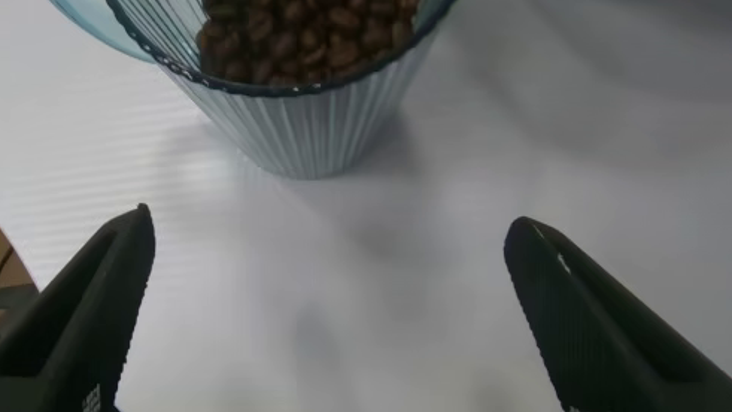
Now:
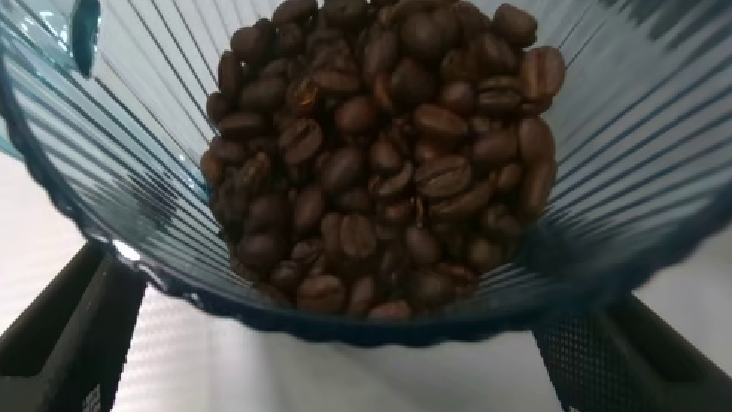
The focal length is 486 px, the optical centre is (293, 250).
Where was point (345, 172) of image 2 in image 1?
[285, 47]
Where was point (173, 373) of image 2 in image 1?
[172, 196]
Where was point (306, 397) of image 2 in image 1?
[263, 217]
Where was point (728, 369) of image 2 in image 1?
[553, 216]
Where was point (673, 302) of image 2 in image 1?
[526, 169]
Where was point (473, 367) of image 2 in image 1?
[380, 204]
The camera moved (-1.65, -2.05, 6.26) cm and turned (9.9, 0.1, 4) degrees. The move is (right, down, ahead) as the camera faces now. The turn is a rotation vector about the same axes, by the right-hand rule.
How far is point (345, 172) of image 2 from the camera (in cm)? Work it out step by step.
Match in image 1: (285, 47)
Lens distortion: small
Corrected for the turn = (285, 47) rotated by (-9.9, -0.1, -4) degrees = (274, 141)
Shift in x = 274 - 345 = -71 px
Pixels from centre = 274 - 293 = -19 px
Depth = (focal length * move right - pixels from centre * move ahead) / shift = (486 * (-1.65) - (-19) * 6.26) / (-71) = (-801.9 - (-118.94)) / (-71) = -682.96 / (-71) = 9.6 cm
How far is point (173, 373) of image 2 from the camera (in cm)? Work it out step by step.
Match in image 1: (172, 196)
Lens distortion: small
Corrected for the turn = (172, 196) rotated by (-9.9, -0.1, -4) degrees = (171, 289)
Shift in y = 289 - 373 = -84 px
Pixels from centre = 289 - 250 = 39 px
Depth = (focal length * move down - pixels from centre * move ahead) / shift = (486 * (-2.05) - 39 * 6.26) / (-84) = (-996.3 - 244.14) / (-84) = -1240.44 / (-84) = 14.8 cm
